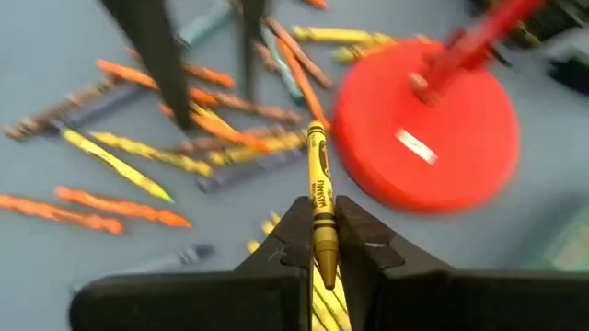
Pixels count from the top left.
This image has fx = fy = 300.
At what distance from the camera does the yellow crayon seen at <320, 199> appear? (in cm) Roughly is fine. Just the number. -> 10
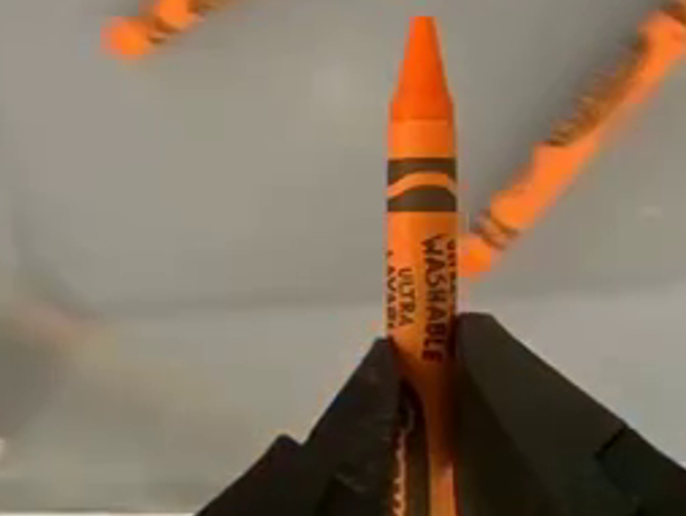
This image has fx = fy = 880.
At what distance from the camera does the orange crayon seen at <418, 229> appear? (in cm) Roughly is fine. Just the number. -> 10
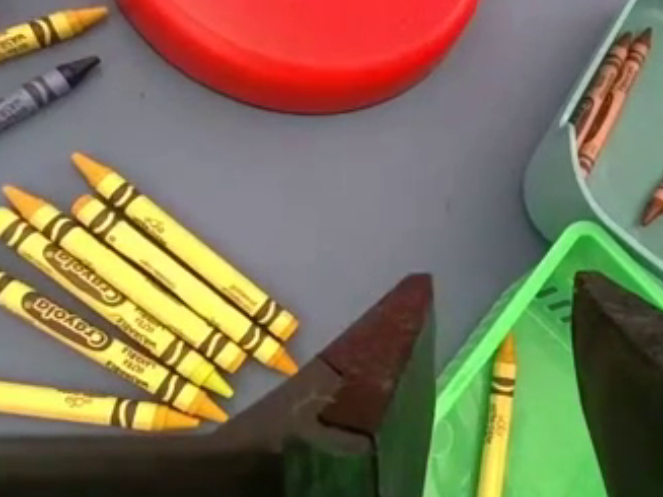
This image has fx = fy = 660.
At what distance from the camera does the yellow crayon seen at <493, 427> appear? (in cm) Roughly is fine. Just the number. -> 23
